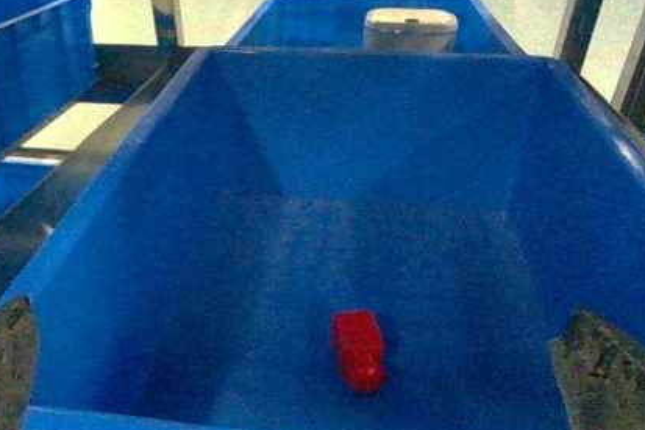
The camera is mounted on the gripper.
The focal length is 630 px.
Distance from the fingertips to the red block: 37.4 centimetres.
